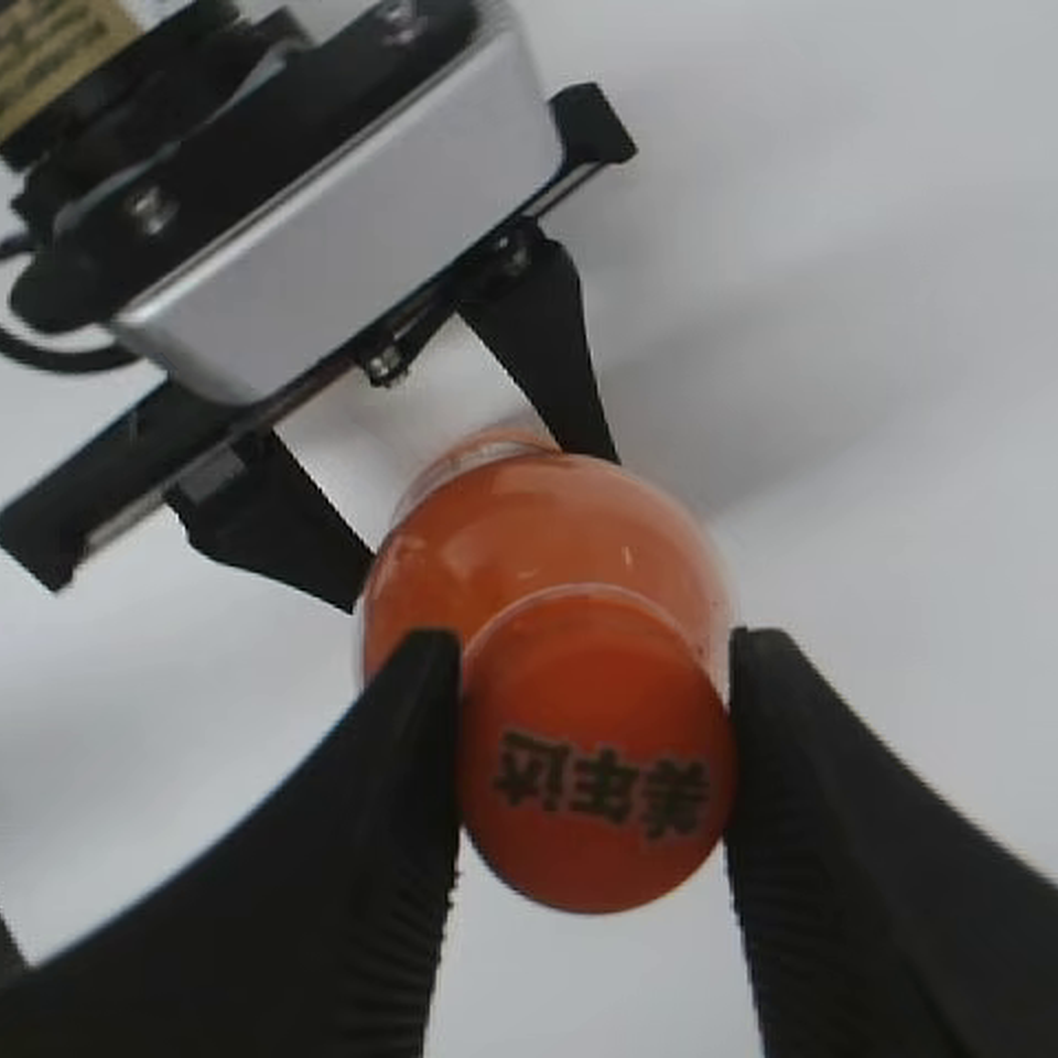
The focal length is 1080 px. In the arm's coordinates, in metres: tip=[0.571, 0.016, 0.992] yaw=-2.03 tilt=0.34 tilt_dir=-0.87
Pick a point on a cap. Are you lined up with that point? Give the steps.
Cap: pixel (598, 779)
Spot straight below the gripper: (598, 715)
Gap right in the picture ≈ -0.003 m
Gap up in the picture ≈ 0.000 m
Picture right, in the arm's axes = (cos(yaw), sin(yaw)) = (cos(-2.03), sin(-2.03)) = (-0.443, -0.896)
Picture up, in the arm's axes = (-sin(yaw), cos(yaw)) = (0.896, -0.443)
Move = gap right × picture right + gap up × picture up = -0.003 × (-0.443, -0.896) + 0.000 × (0.896, -0.443) = (0.001, 0.003) m
Target = tip + move = (0.571, 0.016) + (0.001, 0.003) = (0.572, 0.019) m
Distance to move = √(0.001² + 0.003²) = 0.003 m
Lined up (within 0.02 m)? 0.003 < 0.02, so yes
